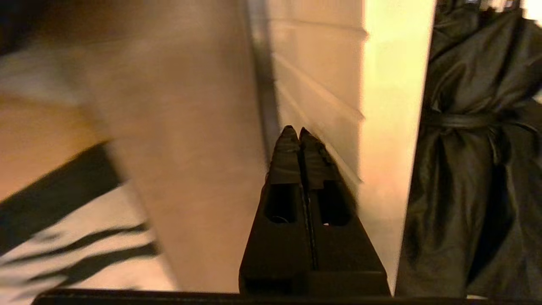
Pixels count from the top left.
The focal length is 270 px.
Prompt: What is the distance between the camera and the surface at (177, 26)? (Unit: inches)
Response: Roughly 15.4 in from the viewpoint.

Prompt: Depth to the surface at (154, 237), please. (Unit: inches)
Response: It's about 22.3 in away.

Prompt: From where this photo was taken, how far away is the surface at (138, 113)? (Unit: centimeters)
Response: It's roughly 44.6 cm from the lens.

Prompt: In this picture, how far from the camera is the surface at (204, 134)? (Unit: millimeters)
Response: The depth is 492 mm.

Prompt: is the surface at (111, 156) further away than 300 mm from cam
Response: yes

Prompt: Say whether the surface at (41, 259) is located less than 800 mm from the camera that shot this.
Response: yes

